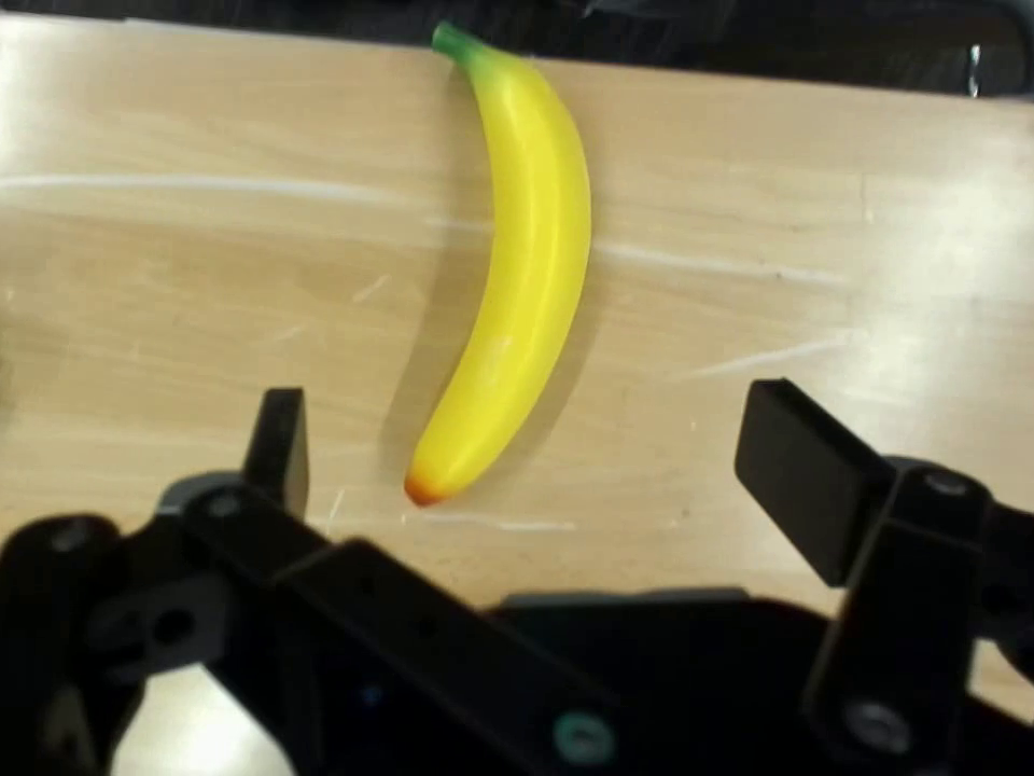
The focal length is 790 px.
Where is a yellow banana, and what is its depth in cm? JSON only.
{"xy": [540, 249], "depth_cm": 29.2}
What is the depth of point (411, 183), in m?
0.329
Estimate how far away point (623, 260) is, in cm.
32.4
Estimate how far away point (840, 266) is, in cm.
31.6
